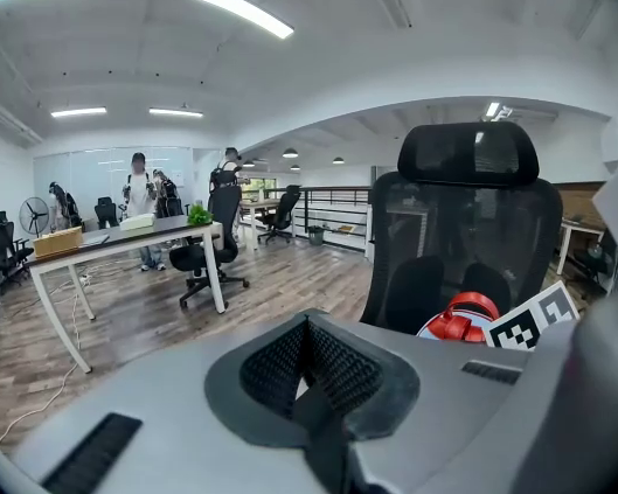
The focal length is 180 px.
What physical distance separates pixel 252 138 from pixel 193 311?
421.8 centimetres

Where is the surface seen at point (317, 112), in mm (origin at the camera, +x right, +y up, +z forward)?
(140, 2355, 2576)

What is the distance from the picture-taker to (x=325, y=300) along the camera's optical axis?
1.573 metres

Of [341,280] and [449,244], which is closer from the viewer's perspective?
[449,244]

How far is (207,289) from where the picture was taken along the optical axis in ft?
5.675

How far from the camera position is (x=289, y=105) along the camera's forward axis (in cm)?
291.0

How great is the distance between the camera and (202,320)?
128.2cm

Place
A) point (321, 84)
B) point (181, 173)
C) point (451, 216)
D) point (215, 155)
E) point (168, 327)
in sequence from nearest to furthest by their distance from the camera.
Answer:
1. point (451, 216)
2. point (168, 327)
3. point (321, 84)
4. point (181, 173)
5. point (215, 155)

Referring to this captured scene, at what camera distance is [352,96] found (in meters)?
2.099

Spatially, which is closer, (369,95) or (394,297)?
(394,297)

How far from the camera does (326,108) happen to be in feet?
7.997

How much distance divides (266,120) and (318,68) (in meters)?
1.684

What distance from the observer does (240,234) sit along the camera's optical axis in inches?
157.41

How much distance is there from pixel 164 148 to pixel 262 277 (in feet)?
15.778

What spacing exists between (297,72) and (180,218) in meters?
3.538

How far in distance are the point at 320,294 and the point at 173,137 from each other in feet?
18.177

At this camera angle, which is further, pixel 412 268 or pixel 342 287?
pixel 342 287

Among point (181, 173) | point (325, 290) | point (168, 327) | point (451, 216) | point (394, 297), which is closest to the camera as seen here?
point (451, 216)

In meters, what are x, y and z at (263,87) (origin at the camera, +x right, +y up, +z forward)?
(-1.131, 3.837, 3.190)

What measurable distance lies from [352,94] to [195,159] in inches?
190.94

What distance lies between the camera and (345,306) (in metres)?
1.476

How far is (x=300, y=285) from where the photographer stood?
183.1cm

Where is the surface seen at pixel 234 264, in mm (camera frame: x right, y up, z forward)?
(-1039, -256, 2363)
